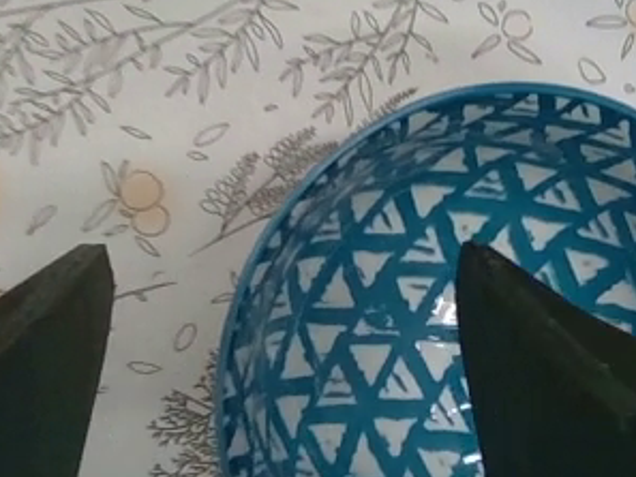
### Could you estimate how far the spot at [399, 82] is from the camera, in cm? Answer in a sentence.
The distance from the camera to the spot at [399, 82] is 21.4 cm.

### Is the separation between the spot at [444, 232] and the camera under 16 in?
Yes.

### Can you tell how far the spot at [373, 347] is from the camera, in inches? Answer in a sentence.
The spot at [373, 347] appears at a camera distance of 8.1 in.

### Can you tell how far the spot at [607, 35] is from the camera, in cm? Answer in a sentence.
Along the camera's viewing axis, the spot at [607, 35] is 22.4 cm out.

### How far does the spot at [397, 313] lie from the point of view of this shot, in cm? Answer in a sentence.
The spot at [397, 313] lies at roughly 20.7 cm from the camera.

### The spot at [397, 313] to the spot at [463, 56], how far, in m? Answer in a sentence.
The distance of the spot at [397, 313] from the spot at [463, 56] is about 0.068 m.

